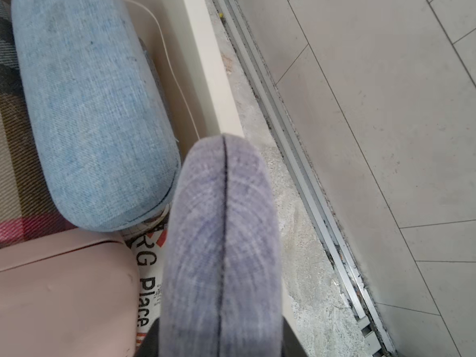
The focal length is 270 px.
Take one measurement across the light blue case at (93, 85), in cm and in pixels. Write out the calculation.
True size ≈ 6.1 cm
Opposite edges: (27, 107), (148, 67)
Size in pixels = sqrt((148 - 27)^2 + (107 - 67)^2) = 127 px
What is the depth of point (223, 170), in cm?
7.3
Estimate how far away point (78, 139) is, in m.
0.12
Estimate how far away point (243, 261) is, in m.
0.07
